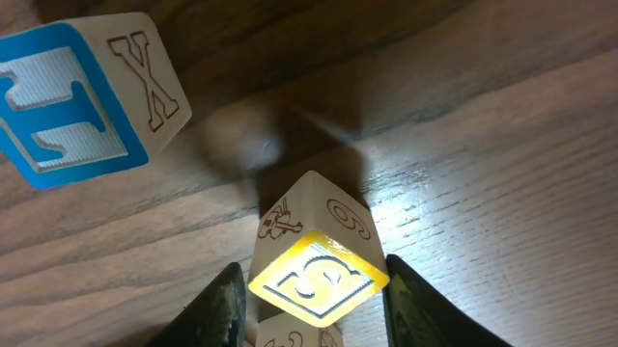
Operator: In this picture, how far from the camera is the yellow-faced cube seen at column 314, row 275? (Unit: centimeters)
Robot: 8.7 cm
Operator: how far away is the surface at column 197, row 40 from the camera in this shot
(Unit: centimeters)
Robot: 8.5 cm
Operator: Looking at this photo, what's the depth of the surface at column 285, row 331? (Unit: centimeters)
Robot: 13.3 cm
